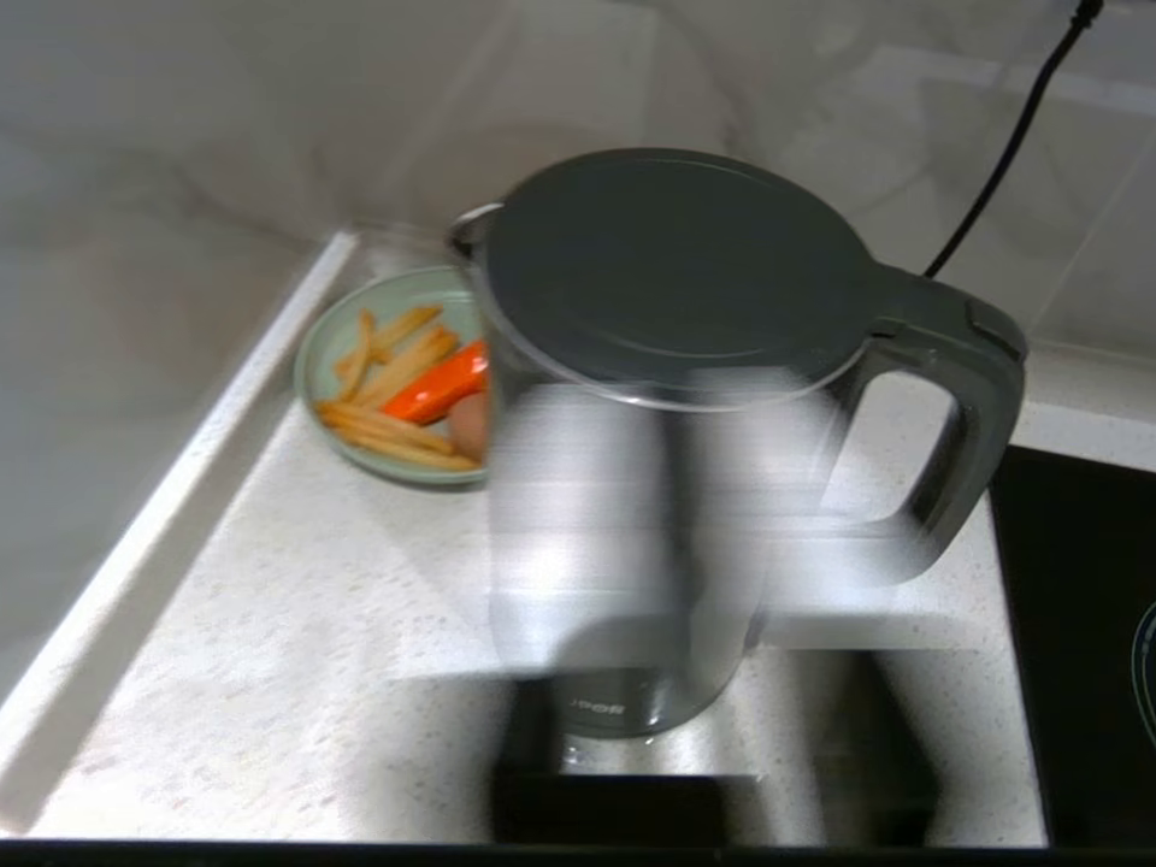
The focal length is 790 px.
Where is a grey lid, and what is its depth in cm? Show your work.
Pixel: (670, 263)
Endpoints: (487, 235), (879, 312)
Span in pixels = sqrt((879 - 487)^2 + (312 - 235)^2) = 399 px
Real span: about 12.9 cm
Depth = focal length * real span / span in pixels = 790 * 12.9 / 399 = 25.5 cm
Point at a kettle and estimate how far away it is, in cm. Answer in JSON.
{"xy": [696, 311], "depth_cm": 24.2}
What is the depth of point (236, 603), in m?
0.420
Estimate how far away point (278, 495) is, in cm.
46.8
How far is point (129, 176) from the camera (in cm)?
35.0
